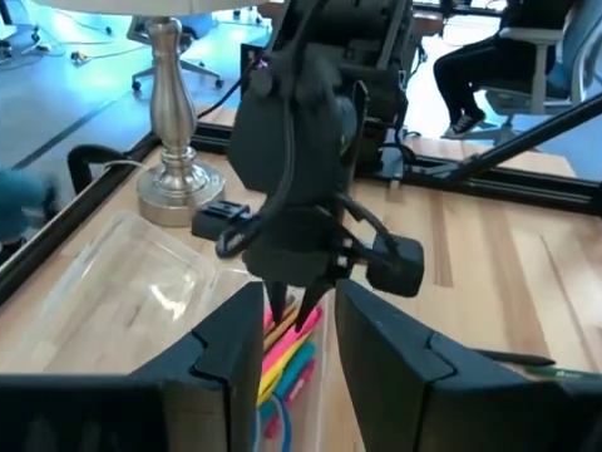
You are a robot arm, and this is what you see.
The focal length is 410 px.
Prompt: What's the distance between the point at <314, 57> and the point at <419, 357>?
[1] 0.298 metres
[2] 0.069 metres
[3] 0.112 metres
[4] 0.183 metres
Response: [4]

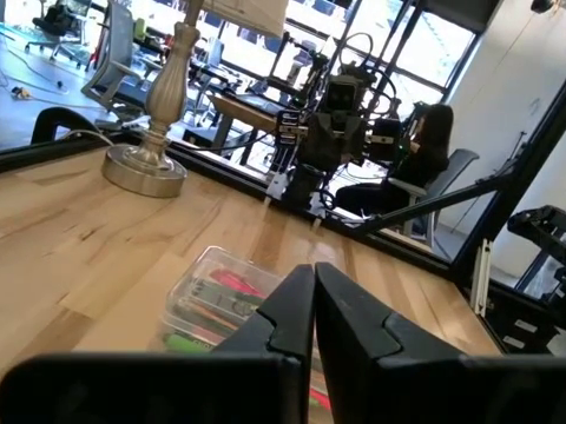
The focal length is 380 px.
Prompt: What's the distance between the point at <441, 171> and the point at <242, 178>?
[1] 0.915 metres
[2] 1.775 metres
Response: [2]

